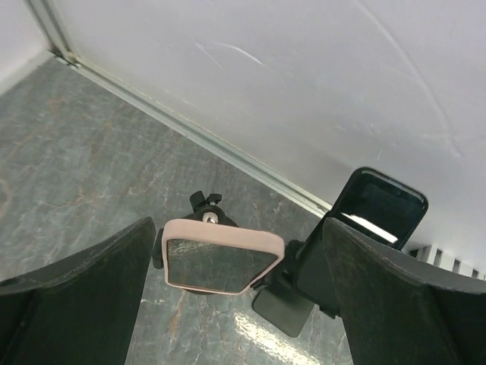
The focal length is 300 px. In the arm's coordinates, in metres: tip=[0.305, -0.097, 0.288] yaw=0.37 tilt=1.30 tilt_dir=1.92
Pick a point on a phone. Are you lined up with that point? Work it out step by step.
Phone: pixel (282, 309)
Where the gripper would land if lowered straight down: (232, 242)
Error right in the picture ≈ 0.082 m
Error up in the picture ≈ -0.031 m
Picture right, in the arm's axes = (cos(yaw), sin(yaw)) = (cos(0.37), sin(0.37)) = (0.932, 0.362)
Picture up, in the arm's axes = (-sin(yaw), cos(yaw)) = (-0.362, 0.932)
Move = error right × picture right + error up × picture up = 0.082 × (0.932, 0.362) + (-0.031) × (-0.362, 0.932) = (0.088, 0.001) m
New position = tip + move = (0.305, -0.097) + (0.088, 0.001) = (0.393, -0.096) m
Distance to move = √(0.088² + 0.001²) = 0.088 m
Lined up (within 0.02 m)? 0.088 ≥ 0.02, so no
